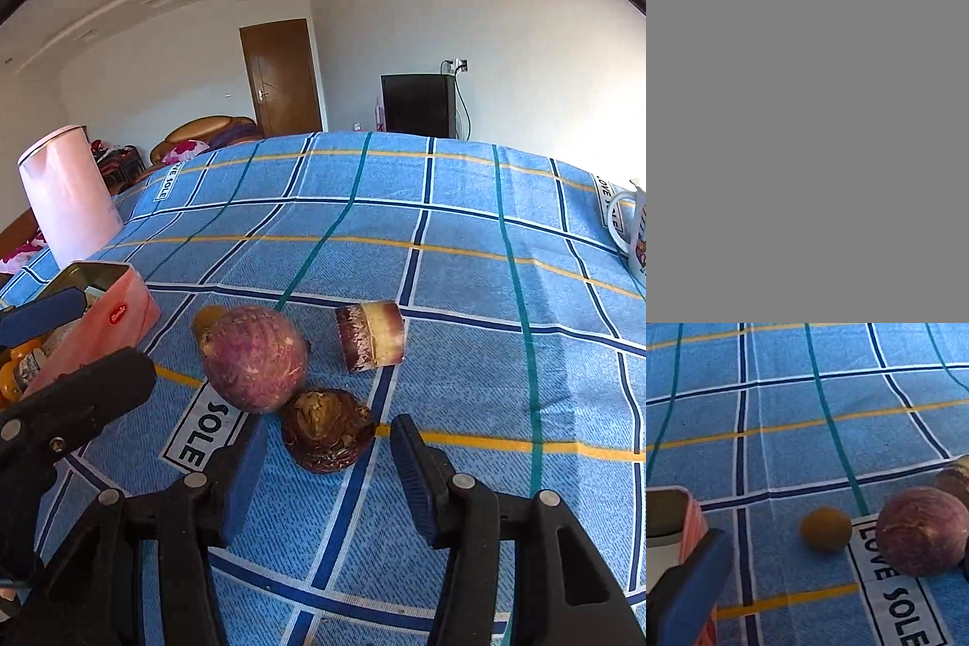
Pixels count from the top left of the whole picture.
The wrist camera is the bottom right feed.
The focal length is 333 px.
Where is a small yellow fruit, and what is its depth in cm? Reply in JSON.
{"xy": [825, 530], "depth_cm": 17.6}
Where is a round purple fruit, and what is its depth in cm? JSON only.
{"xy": [922, 531], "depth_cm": 14.4}
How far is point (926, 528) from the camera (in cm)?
14.5
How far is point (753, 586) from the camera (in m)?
0.162
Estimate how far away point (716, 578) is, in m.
0.095
